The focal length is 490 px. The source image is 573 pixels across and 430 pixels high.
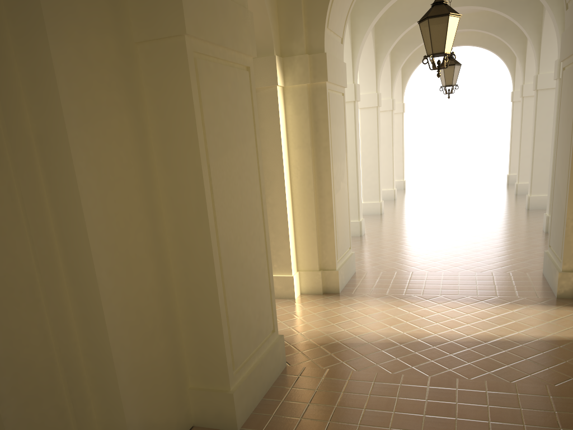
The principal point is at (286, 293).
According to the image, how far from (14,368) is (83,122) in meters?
1.79

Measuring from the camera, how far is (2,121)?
3231mm

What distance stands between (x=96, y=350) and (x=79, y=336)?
0.18 metres

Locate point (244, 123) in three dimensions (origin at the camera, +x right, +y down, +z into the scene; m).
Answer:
(-0.42, -1.73, 4.99)

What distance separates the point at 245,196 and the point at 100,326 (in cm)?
206

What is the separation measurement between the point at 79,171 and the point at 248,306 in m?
2.24

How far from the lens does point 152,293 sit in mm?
4307

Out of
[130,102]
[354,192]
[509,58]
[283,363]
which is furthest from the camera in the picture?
[509,58]

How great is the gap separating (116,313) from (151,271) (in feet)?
1.90

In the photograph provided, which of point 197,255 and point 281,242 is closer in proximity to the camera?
point 197,255

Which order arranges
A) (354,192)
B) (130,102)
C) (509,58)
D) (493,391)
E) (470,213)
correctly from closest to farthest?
(130,102) → (493,391) → (354,192) → (470,213) → (509,58)

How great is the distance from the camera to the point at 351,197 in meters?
13.6

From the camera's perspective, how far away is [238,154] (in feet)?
15.9

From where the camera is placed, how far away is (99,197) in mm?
3649

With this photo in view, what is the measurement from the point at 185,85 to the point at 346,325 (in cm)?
436

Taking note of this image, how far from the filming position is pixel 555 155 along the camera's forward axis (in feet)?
27.3

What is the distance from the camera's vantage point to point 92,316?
3.77 m

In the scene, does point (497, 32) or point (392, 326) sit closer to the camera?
point (392, 326)

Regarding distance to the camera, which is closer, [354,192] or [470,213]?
[354,192]

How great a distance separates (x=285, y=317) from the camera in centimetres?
794

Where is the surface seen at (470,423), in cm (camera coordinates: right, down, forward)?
(176, 124, 468)

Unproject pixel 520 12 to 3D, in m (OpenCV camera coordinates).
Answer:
(6.79, -8.15, 14.21)

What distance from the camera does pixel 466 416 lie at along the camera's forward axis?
4795 mm
